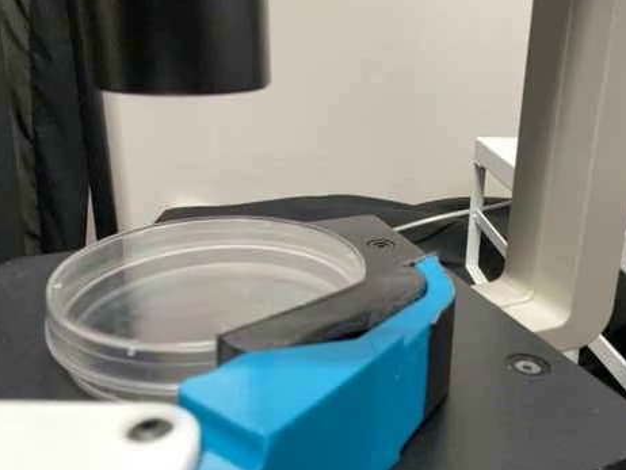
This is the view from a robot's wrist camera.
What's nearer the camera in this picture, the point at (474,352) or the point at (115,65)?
The point at (115,65).
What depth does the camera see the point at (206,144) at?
Around 983 millimeters.
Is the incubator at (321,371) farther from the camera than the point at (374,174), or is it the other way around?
The camera can't see the incubator from here.
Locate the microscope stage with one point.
(538,428)
